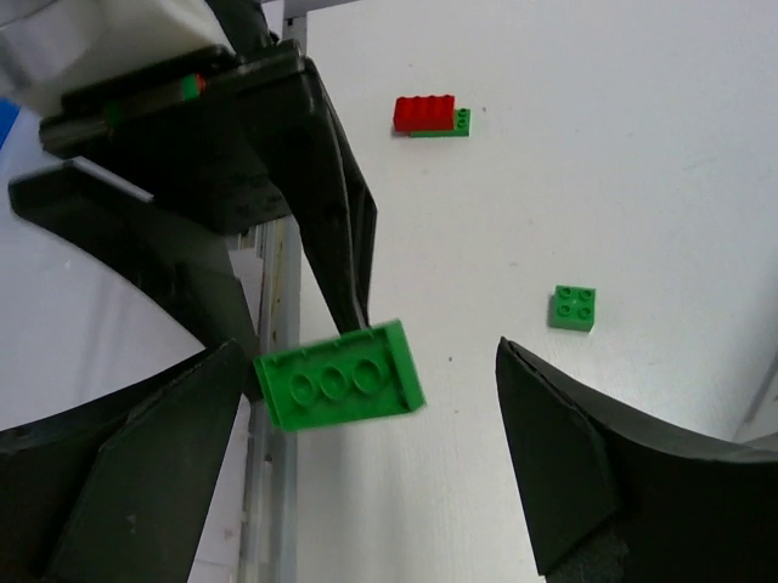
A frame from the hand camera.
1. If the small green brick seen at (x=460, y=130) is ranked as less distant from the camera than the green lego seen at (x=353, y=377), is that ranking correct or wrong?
Wrong
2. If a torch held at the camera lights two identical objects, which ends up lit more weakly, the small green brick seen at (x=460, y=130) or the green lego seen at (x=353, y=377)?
The small green brick
